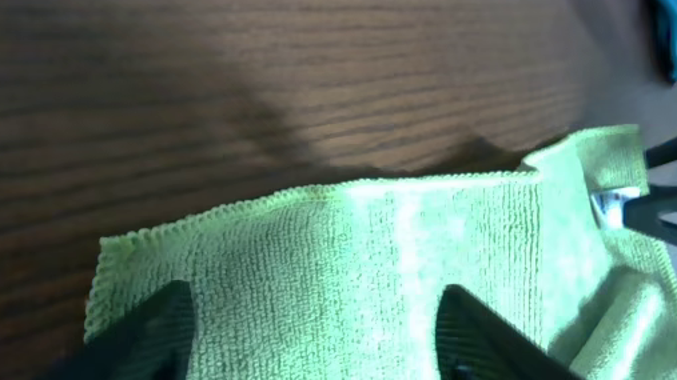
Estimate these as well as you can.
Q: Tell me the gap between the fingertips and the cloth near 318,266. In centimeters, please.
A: Estimated at 3.2 cm.
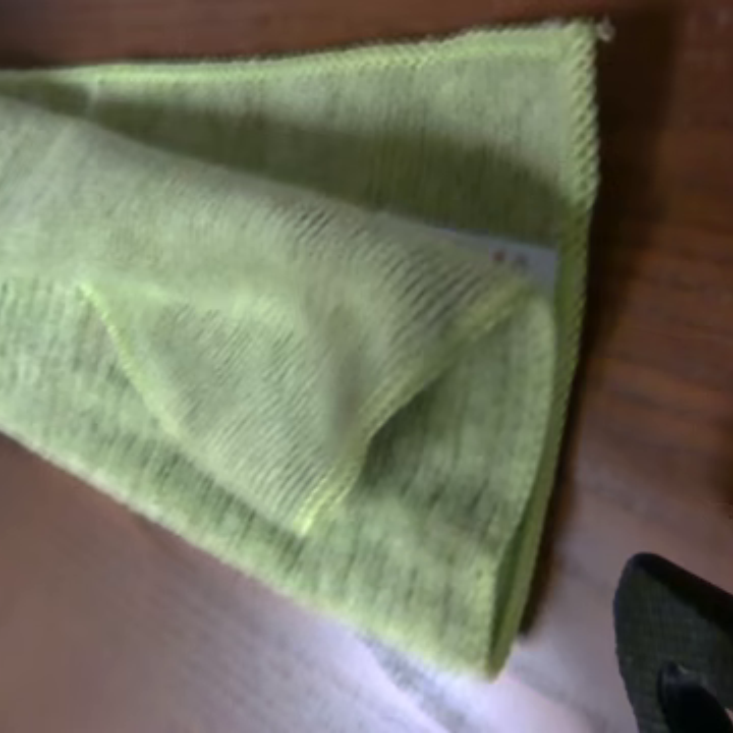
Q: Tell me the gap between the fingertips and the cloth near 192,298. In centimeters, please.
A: Estimated at 8.3 cm.
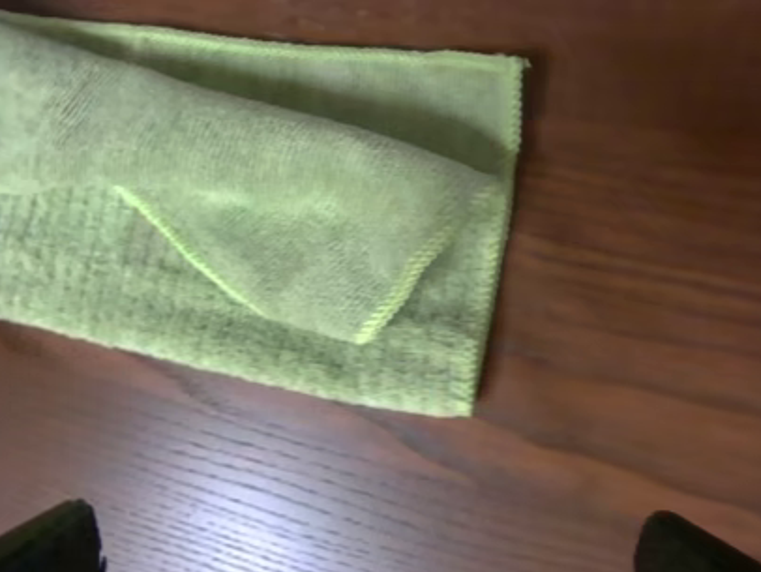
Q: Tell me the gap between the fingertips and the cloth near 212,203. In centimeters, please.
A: Estimated at 16.2 cm.
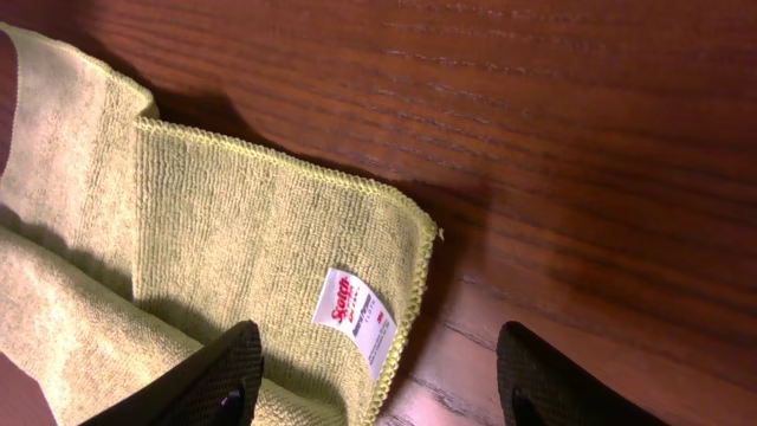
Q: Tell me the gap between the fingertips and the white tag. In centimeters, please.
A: Estimated at 4.7 cm.
